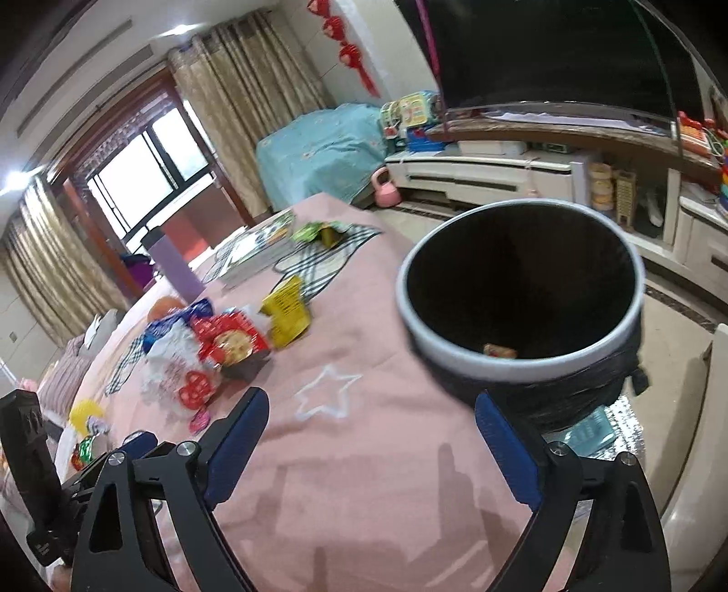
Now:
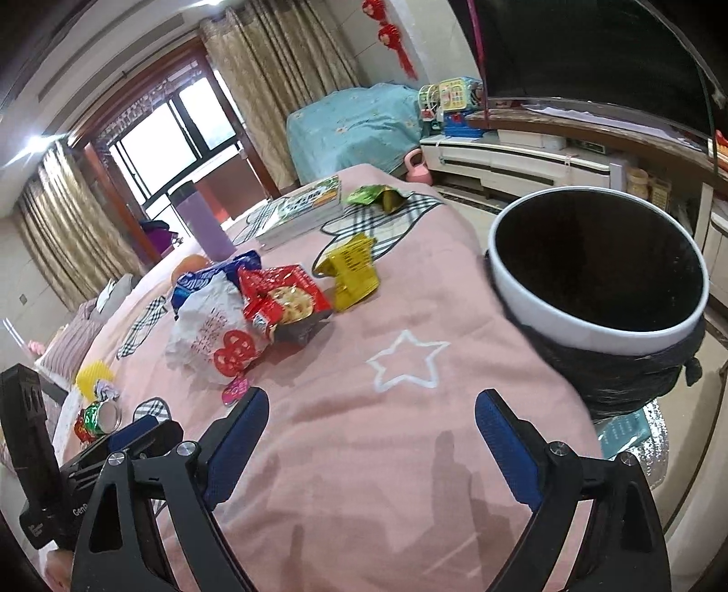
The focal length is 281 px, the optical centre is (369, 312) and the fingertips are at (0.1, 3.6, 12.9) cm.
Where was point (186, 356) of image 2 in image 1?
[157, 394]
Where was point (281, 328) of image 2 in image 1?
[227, 368]
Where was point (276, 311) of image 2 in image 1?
[221, 354]
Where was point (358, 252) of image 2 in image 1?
[288, 295]
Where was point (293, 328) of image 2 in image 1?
[240, 366]
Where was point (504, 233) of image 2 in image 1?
[424, 263]
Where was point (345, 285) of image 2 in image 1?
[280, 326]
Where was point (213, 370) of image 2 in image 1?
[179, 406]
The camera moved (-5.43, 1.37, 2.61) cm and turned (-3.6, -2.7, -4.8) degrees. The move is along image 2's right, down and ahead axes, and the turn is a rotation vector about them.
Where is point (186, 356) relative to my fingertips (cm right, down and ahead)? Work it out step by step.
Match in image 1: (157, 394)
Lens distortion: too large to triangulate
Depth by eye ≈ 22.1 cm
Right of the camera ≈ -17.2 cm
Down from the camera ≈ 4.1 cm
Offset = (right, down, depth) - fingertips = (-17.2, 4.1, 22.1) - (0.1, 3.6, 12.9) = (-17.3, 0.5, 9.2) cm
Is that point where the fingertips would close? no
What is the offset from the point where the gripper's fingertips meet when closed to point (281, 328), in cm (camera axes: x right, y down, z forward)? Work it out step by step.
Match in image 1: (227, 368)
Lens distortion: too large to triangulate
Depth by eye ≈ 22.2 cm
Right of the camera ≈ -7.3 cm
Down from the camera ≈ 1.2 cm
Offset = (right, down, depth) - fingertips = (-7.3, 1.2, 22.2) - (0.1, 3.6, 12.9) = (-7.4, -2.4, 9.3) cm
Is that point where the fingertips would close? no
